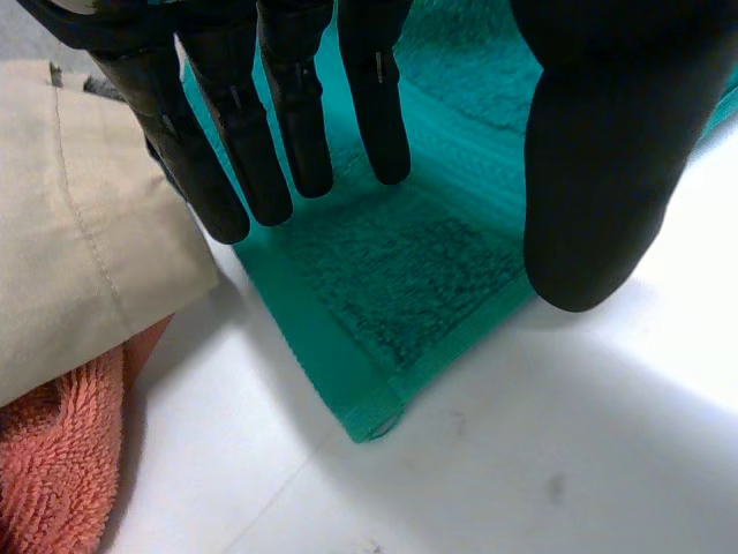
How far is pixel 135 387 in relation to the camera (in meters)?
0.175

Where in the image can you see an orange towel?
(58, 461)

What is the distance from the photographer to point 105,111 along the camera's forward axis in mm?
198

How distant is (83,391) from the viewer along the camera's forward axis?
0.150m

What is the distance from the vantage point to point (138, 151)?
0.585ft

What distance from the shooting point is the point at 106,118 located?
19.4cm

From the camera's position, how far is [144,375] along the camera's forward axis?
177 mm

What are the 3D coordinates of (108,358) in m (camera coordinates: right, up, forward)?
(-0.092, -0.027, 0.158)

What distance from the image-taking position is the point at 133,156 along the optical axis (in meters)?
0.175

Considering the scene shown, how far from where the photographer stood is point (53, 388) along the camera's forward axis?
0.495 ft
